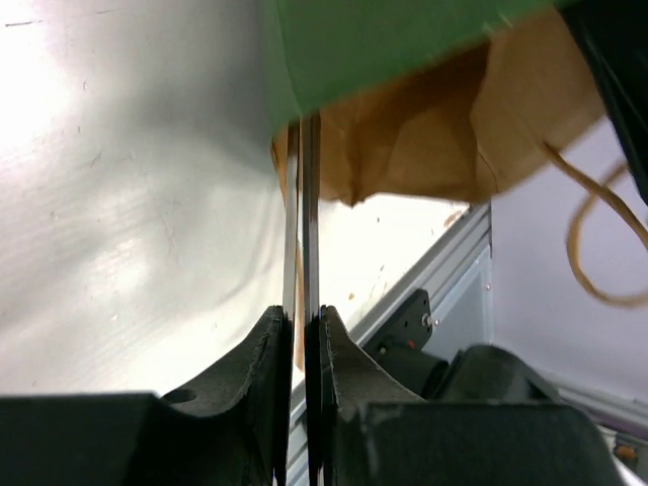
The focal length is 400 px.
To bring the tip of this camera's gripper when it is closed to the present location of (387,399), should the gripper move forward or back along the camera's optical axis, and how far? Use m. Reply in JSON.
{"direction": "back", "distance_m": 0.077}

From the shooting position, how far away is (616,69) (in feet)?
0.40

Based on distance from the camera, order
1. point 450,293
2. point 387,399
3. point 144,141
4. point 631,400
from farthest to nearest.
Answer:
point 631,400
point 450,293
point 144,141
point 387,399

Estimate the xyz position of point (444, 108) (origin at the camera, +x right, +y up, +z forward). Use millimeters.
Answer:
(66, 80, 227)

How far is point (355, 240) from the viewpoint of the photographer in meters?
0.35

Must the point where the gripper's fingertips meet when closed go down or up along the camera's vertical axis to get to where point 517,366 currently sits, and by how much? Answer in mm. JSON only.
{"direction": "down", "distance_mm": 70}

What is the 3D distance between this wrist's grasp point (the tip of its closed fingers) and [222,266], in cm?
11.8

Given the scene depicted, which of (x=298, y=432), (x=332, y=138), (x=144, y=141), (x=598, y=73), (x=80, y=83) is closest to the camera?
(x=598, y=73)

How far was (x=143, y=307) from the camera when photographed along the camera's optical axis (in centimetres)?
21.5

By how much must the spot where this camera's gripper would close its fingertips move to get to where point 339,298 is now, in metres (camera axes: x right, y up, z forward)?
(0.016, -0.021, 0.196)

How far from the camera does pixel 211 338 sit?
25.1 centimetres

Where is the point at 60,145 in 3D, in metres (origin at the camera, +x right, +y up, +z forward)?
(-0.120, 0.045, 0.174)

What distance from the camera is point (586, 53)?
0.401ft

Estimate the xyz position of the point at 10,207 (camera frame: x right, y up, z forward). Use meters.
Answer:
(-0.135, 0.017, 0.164)

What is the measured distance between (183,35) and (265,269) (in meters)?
0.15

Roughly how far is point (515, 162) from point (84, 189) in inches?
8.11

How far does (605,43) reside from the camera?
118 millimetres

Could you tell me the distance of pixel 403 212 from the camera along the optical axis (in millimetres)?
401

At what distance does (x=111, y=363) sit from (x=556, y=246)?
21.07 inches

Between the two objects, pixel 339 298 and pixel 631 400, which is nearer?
pixel 339 298

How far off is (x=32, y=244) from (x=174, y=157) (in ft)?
0.26

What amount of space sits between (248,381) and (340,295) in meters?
0.27

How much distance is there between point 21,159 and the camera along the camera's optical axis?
165 millimetres

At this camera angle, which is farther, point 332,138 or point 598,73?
point 332,138

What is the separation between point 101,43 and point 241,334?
0.602 feet

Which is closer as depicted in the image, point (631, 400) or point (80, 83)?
point (80, 83)

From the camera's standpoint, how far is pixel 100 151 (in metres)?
0.19
